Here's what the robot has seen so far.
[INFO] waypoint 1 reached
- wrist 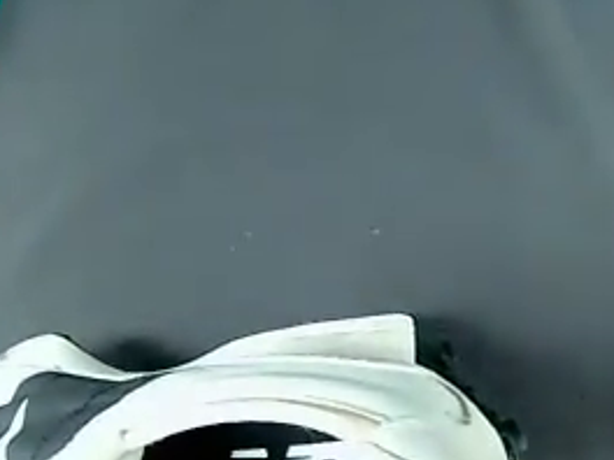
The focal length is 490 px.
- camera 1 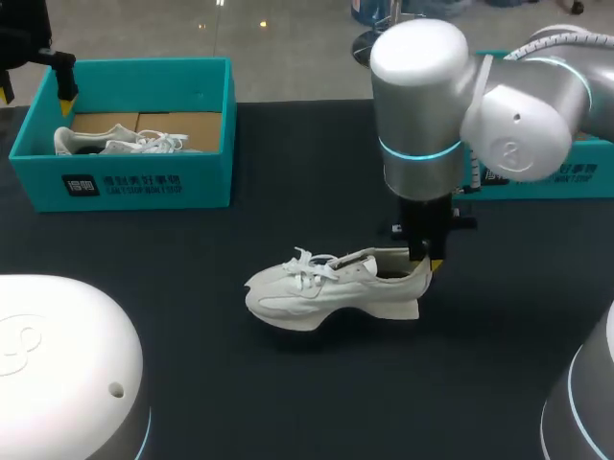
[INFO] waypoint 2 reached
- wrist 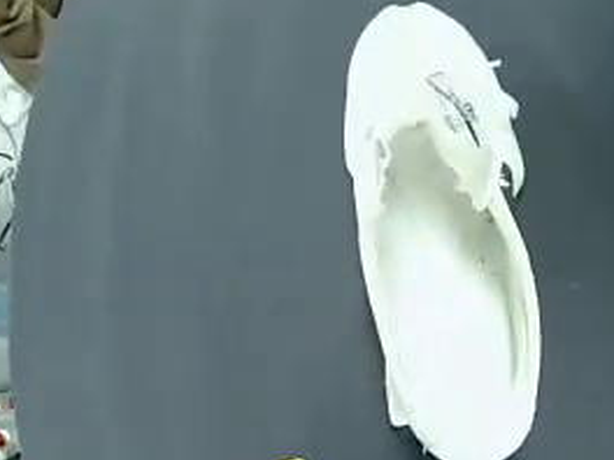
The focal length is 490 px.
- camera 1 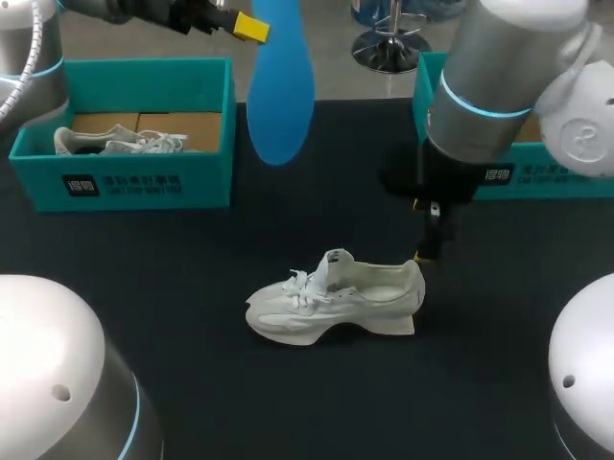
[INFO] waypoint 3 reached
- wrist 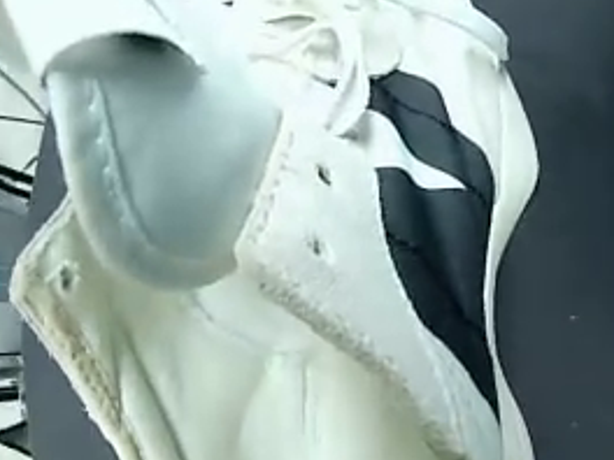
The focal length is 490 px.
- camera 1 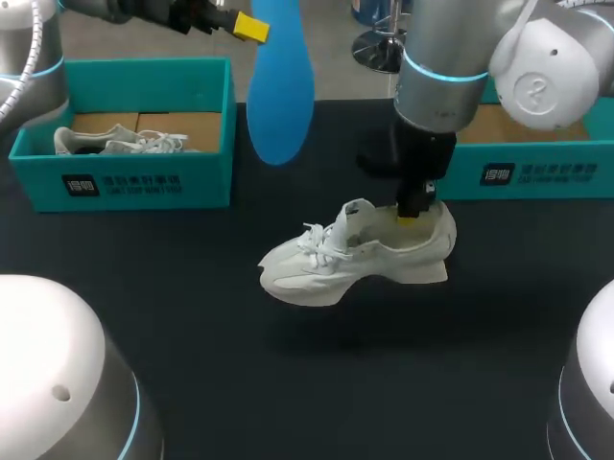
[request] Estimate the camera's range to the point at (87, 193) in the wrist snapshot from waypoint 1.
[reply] ~26.2 cm.
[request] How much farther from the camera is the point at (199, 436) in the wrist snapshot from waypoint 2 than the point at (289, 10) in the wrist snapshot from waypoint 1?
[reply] 7.0 cm.
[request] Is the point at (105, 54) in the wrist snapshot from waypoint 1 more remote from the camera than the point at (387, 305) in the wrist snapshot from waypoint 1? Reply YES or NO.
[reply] YES.
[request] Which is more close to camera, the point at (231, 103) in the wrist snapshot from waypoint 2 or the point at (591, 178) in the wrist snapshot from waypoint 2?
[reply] The point at (591, 178) in the wrist snapshot from waypoint 2.
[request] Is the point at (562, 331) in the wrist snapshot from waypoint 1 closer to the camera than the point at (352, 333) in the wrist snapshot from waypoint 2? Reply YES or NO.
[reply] YES.
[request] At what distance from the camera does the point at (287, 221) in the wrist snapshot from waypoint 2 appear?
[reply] ~34.0 cm.
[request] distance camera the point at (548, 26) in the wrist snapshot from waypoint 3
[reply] ~29.3 cm.
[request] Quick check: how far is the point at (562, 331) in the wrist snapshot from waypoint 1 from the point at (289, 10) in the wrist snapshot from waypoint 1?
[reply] ~22.2 cm.
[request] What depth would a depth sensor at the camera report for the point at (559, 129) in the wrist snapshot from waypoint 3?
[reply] ~27.5 cm.
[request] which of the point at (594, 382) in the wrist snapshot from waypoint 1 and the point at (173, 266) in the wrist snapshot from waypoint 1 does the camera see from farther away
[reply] The point at (173, 266) in the wrist snapshot from waypoint 1.
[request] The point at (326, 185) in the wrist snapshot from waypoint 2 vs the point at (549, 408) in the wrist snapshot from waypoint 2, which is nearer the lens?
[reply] The point at (549, 408) in the wrist snapshot from waypoint 2.
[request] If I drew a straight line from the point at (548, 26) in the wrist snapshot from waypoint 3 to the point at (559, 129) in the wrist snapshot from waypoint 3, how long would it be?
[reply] ~8.2 cm.
